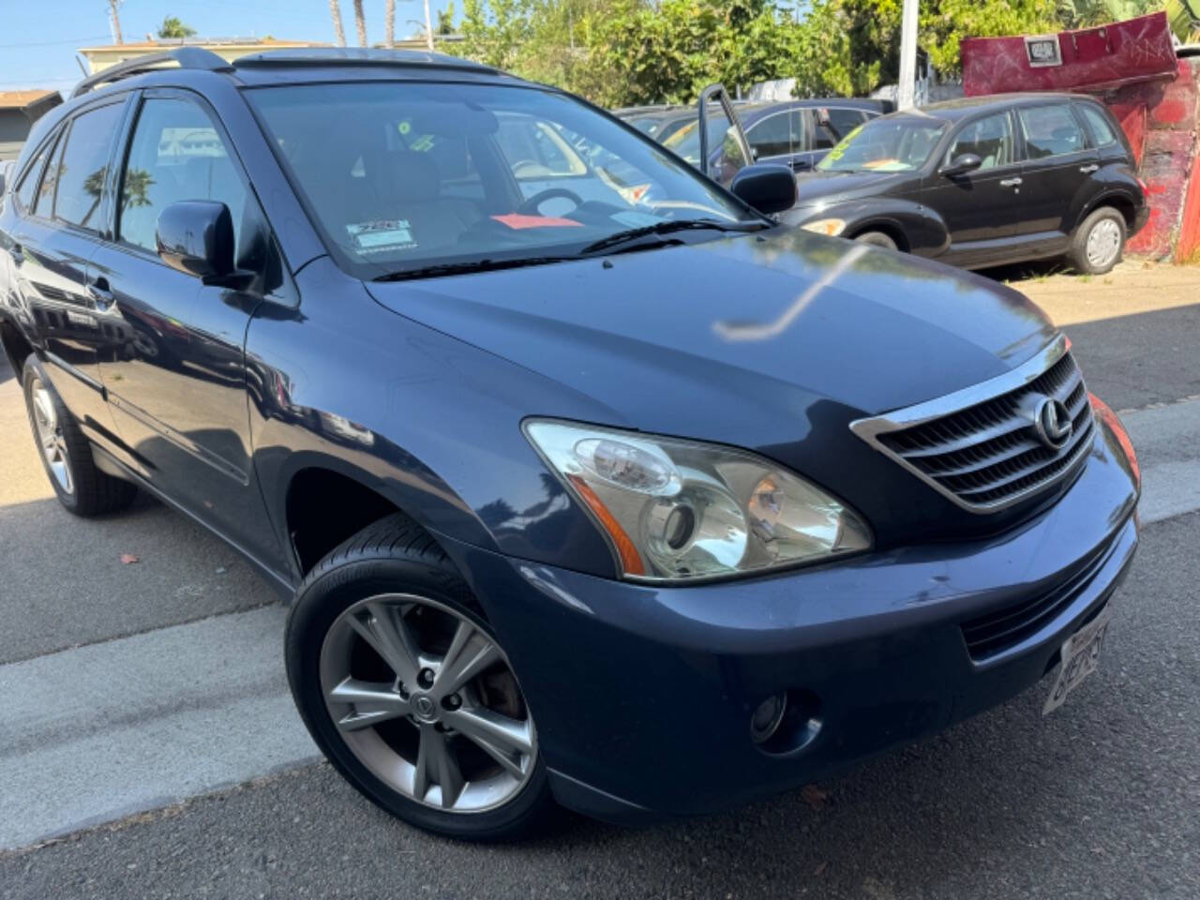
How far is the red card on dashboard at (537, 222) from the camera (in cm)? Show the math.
Edges: (496, 221), (578, 222)
Physical size ≈ 23.7 cm
Size in pixels = √((578 − 496)² + (222 − 221)²) = 82 px
Focal length ≈ 1070 px
Distance = focal length × physical size / size in pixels = 1070 × 23.7 / 82 = 309.3 cm
